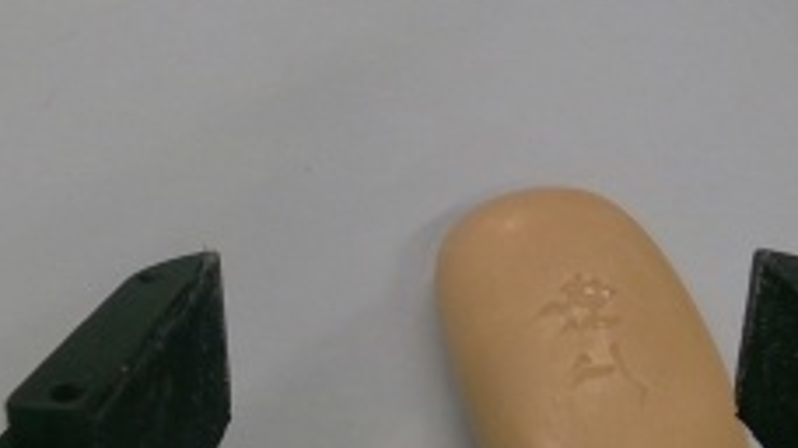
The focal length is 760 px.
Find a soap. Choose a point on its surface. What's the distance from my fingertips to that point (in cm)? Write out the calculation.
Where the fingertips would meet: pixel (471, 306), depth: about 11.4 cm
Soap: pixel (589, 369), depth: about 15.8 cm
Ahead = object depth - fingertip depth = 15.8 - 11.4 = 4.4 cm
Right of the fingertips: about 2.8 cm
Down from the fingertips: about 1.6 cm
Distance = sqrt(ahead^2 + right^2 + down^2) = sqrt(4.4^2 + 2.8^2 + 1.6^2) = 5.5 cm
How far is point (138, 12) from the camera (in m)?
0.240
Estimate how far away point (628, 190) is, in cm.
21.2
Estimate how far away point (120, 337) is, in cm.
7.8
